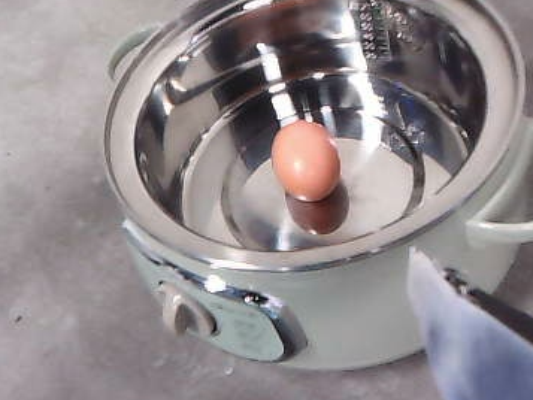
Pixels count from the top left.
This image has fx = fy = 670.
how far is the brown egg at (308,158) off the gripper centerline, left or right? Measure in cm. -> The sideways correction needed to align the end effector with the brown egg at (308,158) is 7.5cm to the right.
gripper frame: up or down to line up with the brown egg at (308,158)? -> For pointing at the brown egg at (308,158), the required vertical shift in the end effector's frame is down.
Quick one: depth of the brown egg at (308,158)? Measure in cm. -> Judging by eye, the brown egg at (308,158) is 41.0cm from the camera.
